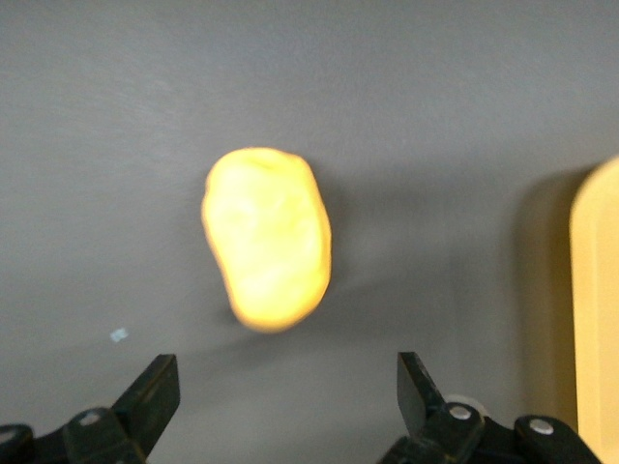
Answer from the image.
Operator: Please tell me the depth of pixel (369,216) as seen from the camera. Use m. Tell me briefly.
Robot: The distance from the camera to pixel (369,216) is 0.22 m.
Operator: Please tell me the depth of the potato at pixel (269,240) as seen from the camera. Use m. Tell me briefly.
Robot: The distance from the camera to the potato at pixel (269,240) is 0.18 m.
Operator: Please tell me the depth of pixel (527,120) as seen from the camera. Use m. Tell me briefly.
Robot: The distance from the camera to pixel (527,120) is 0.22 m.
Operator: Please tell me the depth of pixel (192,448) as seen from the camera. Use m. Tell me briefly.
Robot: The distance from the camera to pixel (192,448) is 0.24 m.
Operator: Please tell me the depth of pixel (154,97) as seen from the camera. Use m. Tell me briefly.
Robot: The distance from the camera to pixel (154,97) is 0.20 m.
